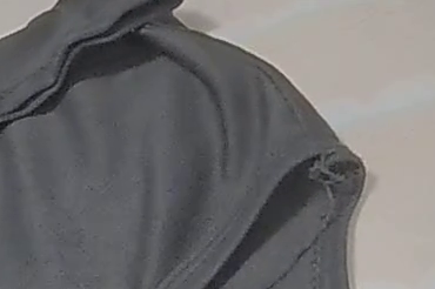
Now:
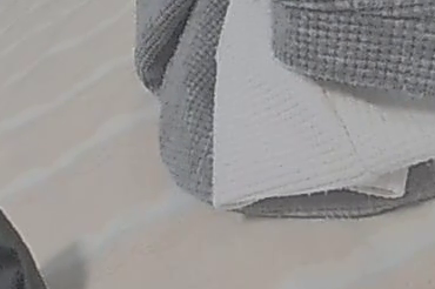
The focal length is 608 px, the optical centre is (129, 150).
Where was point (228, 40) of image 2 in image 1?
out of view
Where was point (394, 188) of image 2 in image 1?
out of view
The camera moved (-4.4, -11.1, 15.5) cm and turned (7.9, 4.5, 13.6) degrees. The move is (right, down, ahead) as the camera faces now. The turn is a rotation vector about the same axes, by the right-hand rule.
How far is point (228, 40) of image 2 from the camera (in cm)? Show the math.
In image 1: out of view, so can't triangulate
Depth by eye ≈ 22.5 cm
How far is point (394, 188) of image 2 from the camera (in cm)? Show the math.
In image 1: out of view, so can't triangulate
Depth by eye ≈ 17.4 cm
